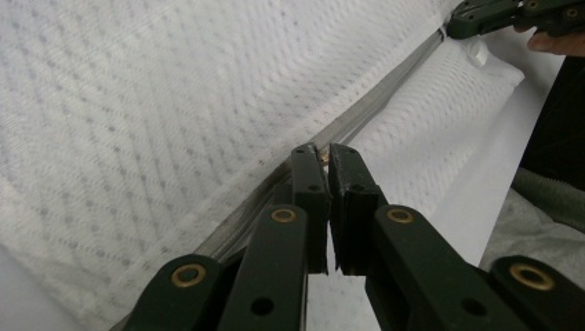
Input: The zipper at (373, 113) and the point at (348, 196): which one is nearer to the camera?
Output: the point at (348, 196)
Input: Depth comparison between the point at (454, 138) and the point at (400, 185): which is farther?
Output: the point at (454, 138)
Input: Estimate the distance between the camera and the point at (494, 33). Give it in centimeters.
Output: 26.8 cm
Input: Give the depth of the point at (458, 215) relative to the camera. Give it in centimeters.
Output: 21.3 cm
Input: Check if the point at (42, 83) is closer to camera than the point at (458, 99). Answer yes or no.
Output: yes
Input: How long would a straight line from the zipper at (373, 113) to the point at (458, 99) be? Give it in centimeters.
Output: 7.0 cm
